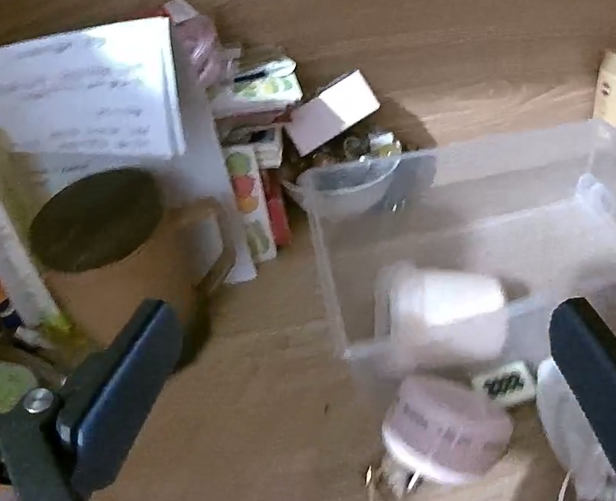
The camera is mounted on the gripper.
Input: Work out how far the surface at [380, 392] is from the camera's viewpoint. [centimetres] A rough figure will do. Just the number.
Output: 24
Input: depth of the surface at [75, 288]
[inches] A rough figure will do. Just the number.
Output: 9
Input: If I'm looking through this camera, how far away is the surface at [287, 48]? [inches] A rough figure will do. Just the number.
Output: 14
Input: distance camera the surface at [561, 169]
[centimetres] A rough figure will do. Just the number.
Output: 34
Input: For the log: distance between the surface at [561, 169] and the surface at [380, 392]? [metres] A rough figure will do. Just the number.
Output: 0.25
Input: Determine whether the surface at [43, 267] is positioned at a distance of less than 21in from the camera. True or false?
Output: true
